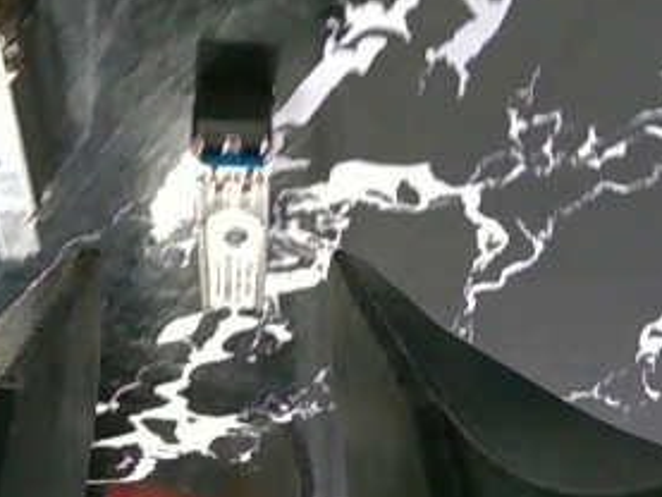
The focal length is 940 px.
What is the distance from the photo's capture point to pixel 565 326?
22.2 cm

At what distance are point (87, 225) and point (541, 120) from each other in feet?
0.295

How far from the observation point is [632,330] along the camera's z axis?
225 millimetres

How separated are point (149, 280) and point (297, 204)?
0.137 ft

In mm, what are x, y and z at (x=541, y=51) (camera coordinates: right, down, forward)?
(33, -32, 152)

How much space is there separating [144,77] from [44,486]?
0.247ft

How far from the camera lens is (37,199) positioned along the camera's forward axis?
6.38 inches

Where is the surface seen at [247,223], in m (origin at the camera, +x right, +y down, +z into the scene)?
(-0.016, -0.005, 0.172)

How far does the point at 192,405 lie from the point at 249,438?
0.081ft

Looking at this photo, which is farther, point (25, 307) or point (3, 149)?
point (3, 149)

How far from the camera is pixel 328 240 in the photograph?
0.632 ft

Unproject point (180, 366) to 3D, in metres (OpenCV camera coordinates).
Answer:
(-0.038, 0.029, 0.234)

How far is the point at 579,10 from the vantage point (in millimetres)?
146

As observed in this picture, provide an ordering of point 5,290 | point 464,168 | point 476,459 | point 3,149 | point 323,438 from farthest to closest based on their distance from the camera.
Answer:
point 323,438
point 5,290
point 464,168
point 3,149
point 476,459

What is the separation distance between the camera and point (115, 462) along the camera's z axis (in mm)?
282

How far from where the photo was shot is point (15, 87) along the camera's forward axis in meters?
0.139

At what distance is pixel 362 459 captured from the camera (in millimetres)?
116

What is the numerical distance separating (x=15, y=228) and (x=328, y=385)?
0.340 feet

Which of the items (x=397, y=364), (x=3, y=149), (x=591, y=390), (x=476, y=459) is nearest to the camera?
(x=476, y=459)

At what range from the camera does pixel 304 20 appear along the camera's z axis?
0.474ft

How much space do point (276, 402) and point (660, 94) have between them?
13.1 cm

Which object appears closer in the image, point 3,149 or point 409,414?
point 409,414

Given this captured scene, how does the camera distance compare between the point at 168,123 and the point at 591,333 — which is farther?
the point at 591,333
